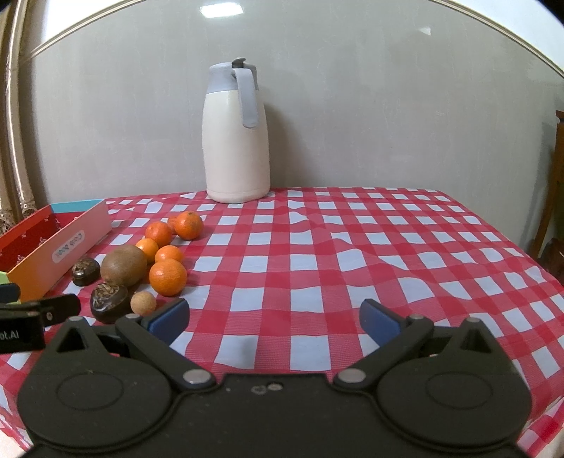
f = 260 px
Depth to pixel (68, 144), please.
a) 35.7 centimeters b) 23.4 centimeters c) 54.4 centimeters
c
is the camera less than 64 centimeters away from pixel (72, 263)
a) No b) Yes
b
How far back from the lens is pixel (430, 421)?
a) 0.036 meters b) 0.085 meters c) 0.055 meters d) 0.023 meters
a
